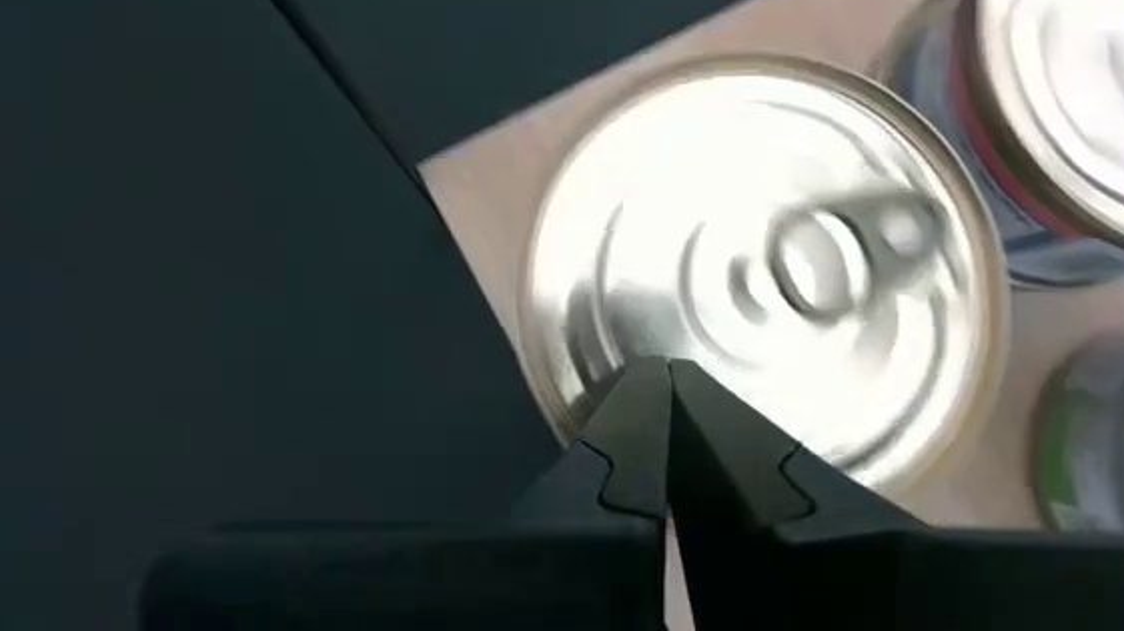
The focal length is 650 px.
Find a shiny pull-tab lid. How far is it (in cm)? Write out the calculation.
Location: (854, 243)
Endpoints: (773, 274), (942, 232)
Size in pixels = √((942 - 773)² + (274 - 232)²) = 174 px
Physical size ≈ 3.1 cm
Depth = focal length × physical size / size in pixels = 650 × 3.1 / 174 = 11.6 cm
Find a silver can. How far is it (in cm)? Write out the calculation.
Location: (764, 241)
Endpoints: (537, 226), (1006, 300)
Size in pixels = √((1006 - 537)² + (300 - 226)²) = 475 px
Physical size ≈ 8.2 cm
Depth = focal length × physical size / size in pixels = 650 × 8.2 / 475 = 11.2 cm
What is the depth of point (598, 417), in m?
0.080
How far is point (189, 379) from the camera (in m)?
0.215
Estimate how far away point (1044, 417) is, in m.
0.185
